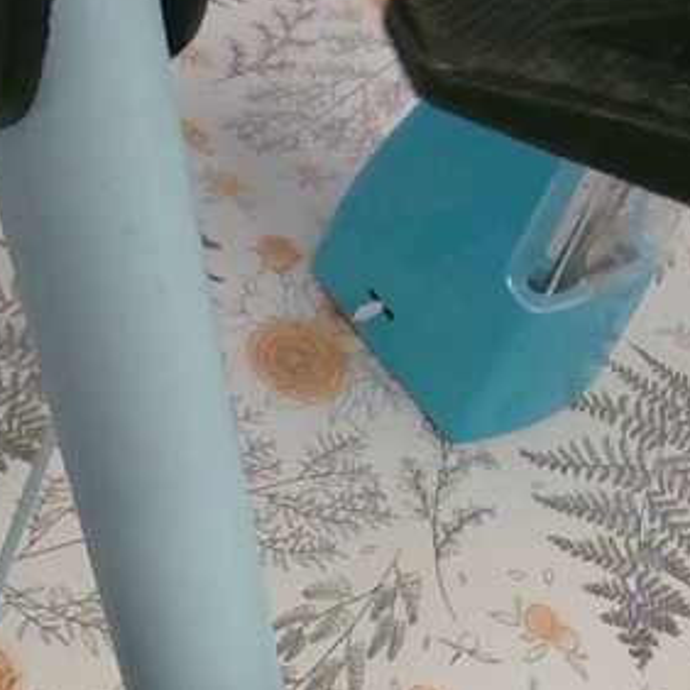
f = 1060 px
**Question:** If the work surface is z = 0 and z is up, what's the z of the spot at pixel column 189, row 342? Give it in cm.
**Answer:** 23.9 cm.

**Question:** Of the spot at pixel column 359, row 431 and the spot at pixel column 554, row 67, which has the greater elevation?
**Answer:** The spot at pixel column 554, row 67.

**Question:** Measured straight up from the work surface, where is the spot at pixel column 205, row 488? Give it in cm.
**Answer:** 22.9 cm.

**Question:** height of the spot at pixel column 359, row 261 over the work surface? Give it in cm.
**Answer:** 2.5 cm.

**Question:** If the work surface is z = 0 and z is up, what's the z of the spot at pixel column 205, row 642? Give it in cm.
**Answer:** 21.7 cm.

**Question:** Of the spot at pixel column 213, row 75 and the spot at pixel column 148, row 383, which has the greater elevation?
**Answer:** The spot at pixel column 148, row 383.

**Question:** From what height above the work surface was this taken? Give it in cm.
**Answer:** 29.4 cm.

